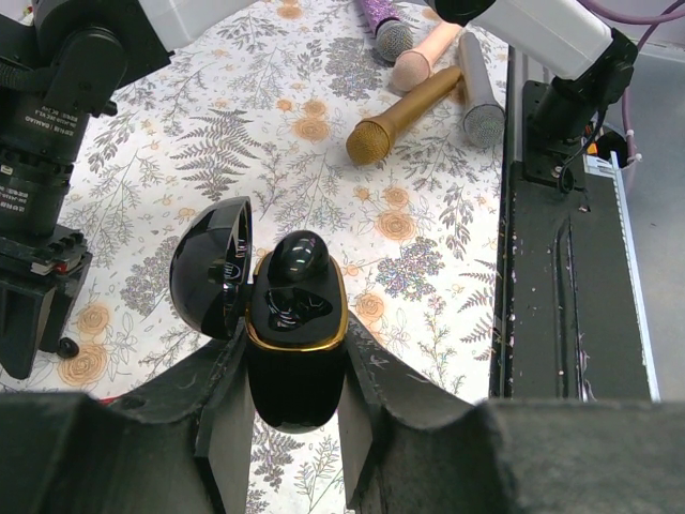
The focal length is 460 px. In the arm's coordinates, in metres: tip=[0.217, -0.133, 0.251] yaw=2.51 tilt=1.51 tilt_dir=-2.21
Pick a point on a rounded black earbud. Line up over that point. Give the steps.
Rounded black earbud: at (299, 257)
Where the gripper would land: (296, 319)
Offset right in the image ~ 0.000 m
Offset up in the image ~ -0.005 m (as if seen from straight overhead; perspective puts the point's pixel above the landing spot)
Image right, in the arm's axes = (cos(yaw), sin(yaw)) = (cos(2.51), sin(2.51)) = (-0.807, 0.590)
Image up, in the arm's axes = (-sin(yaw), cos(yaw)) = (-0.590, -0.807)
Move = offset right * image right + offset up * image up = 0.000 * (-0.807, 0.590) + (-0.005) * (-0.590, -0.807) = (0.003, 0.004) m
Target = tip + move = (0.217, -0.133) + (0.003, 0.004) = (0.220, -0.129) m
Length of the move = sqrt(0.003**2 + 0.004**2) = 0.005 m
Lined up already (within 0.02 m)? 0.005 < 0.02, so yes
